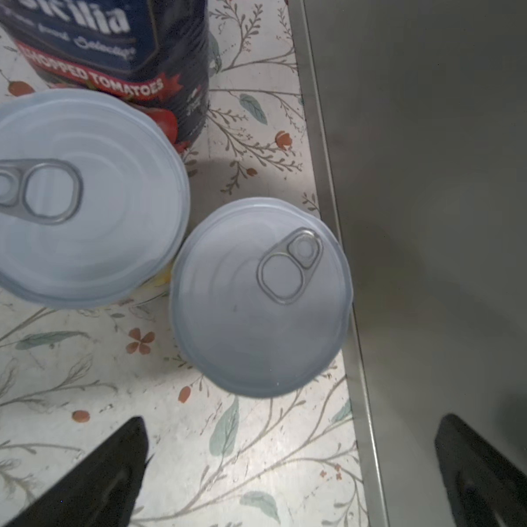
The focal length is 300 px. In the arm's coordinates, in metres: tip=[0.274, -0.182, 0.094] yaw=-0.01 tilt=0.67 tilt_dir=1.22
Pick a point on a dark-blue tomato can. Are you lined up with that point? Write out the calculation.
Dark-blue tomato can: pixel (125, 55)
Where the gripper would land, going straight down: (252, 380)
Offset right in the picture ≈ -0.055 m
Offset up in the picture ≈ 0.113 m
Picture right, in the arm's axes = (cos(yaw), sin(yaw)) = (cos(-0.01), sin(-0.01)) = (1.000, -0.010)
Picture up, in the arm's axes = (-sin(yaw), cos(yaw)) = (0.010, 1.000)
Move = offset right * picture right + offset up * picture up = -0.055 * (1.000, -0.010) + 0.113 * (0.010, 1.000) = (-0.054, 0.114) m
Goal = tip + move = (0.274, -0.182) + (-0.054, 0.114) = (0.220, -0.068) m
Length of the move = sqrt((-0.054)^2 + 0.114^2) = 0.126 m
Lined up (within 0.02 m)? 0.126 >= 0.02, so no
